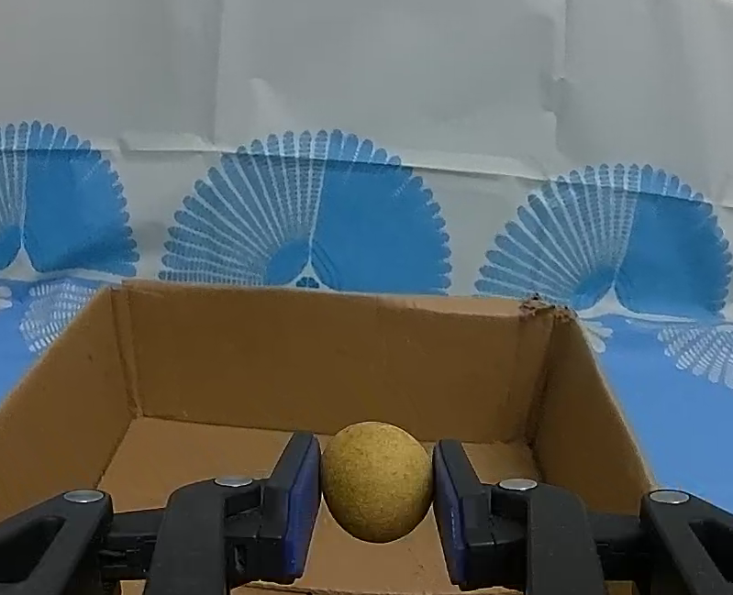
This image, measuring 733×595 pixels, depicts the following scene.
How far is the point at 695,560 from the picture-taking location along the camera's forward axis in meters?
0.070

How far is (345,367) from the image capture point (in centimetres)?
42.1

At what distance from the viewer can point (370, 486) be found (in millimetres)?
124

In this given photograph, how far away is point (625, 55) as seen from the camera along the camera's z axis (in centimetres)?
59.7

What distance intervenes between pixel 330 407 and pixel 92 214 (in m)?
0.347

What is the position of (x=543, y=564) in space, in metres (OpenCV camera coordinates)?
(0.021, 0.032, 0.075)

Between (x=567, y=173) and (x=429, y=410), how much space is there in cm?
31.1

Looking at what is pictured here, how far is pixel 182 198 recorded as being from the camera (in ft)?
2.042

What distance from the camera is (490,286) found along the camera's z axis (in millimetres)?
654

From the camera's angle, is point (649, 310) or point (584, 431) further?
point (649, 310)

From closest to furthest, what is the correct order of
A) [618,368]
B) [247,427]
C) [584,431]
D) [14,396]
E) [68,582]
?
[68,582] < [14,396] < [584,431] < [247,427] < [618,368]

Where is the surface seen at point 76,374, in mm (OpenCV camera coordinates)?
(-164, 43, 360)

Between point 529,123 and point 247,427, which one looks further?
point 529,123

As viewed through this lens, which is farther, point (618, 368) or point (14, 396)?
point (618, 368)

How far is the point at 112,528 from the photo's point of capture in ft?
0.288

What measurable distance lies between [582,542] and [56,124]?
0.657 meters

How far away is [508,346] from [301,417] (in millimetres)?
142

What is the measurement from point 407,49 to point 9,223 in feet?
1.418

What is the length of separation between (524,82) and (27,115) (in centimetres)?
48.7

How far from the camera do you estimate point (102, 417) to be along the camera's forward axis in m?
0.393

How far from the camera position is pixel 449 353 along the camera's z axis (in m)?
0.409

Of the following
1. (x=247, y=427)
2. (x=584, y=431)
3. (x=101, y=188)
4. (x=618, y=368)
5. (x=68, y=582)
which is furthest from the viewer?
(x=101, y=188)

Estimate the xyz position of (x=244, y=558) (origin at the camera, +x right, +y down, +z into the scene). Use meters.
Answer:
(-0.018, 0.038, 0.094)
